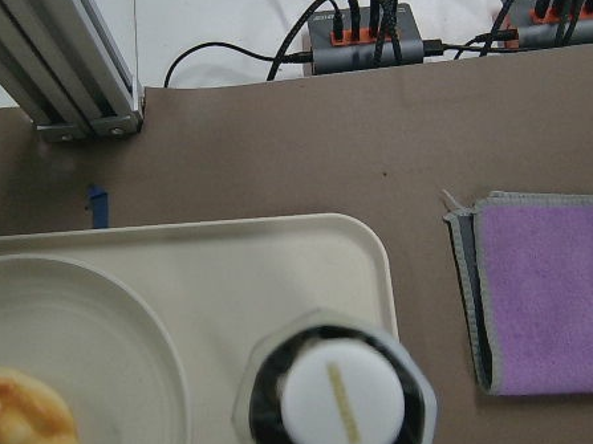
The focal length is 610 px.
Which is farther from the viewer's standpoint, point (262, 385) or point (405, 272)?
point (405, 272)

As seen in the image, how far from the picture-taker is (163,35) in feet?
1.806

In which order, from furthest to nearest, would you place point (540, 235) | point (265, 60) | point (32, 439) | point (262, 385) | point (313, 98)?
point (265, 60) → point (313, 98) → point (540, 235) → point (32, 439) → point (262, 385)

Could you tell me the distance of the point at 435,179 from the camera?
39.9cm

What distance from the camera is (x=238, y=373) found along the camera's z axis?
362 mm

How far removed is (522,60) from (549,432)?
242 millimetres

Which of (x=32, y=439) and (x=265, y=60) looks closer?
(x=32, y=439)

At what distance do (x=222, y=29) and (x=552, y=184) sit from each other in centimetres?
31.8

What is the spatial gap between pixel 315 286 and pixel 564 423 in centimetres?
16.0

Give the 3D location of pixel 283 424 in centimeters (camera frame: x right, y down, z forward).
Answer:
(-0.4, 5.4, 16.7)

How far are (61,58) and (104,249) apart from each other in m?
0.123

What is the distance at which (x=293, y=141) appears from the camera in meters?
0.407

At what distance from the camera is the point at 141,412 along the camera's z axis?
349 mm

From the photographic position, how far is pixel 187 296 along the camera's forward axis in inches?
14.76

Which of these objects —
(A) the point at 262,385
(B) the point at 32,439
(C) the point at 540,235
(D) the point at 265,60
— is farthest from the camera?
(D) the point at 265,60

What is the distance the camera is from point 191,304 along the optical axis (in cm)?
37.3

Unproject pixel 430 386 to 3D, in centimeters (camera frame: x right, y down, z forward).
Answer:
(7.7, 9.4, 36.1)

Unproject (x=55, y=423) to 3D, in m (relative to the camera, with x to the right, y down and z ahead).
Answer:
(-0.126, 0.105, 0.326)

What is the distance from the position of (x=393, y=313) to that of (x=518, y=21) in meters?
0.305

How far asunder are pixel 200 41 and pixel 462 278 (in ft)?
1.057

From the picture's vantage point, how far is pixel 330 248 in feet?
1.261

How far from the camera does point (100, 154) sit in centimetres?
40.3

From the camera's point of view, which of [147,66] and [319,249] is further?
[147,66]
